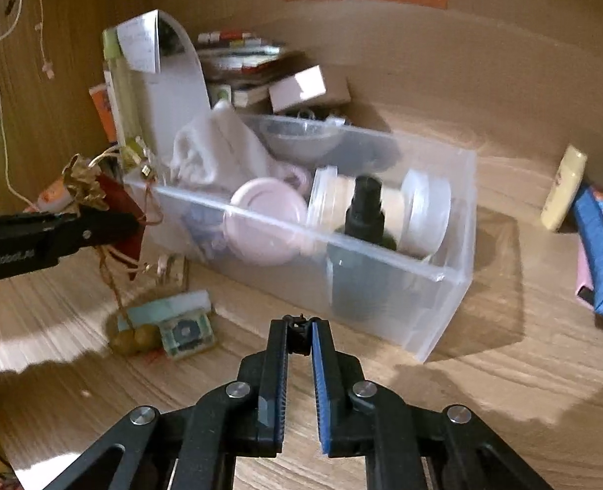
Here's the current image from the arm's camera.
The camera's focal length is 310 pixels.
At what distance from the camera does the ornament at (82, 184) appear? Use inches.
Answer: 5.9 inches.
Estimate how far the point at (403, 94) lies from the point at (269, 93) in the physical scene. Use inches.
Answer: 6.1 inches.
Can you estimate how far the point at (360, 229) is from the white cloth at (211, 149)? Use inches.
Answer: 5.8 inches.
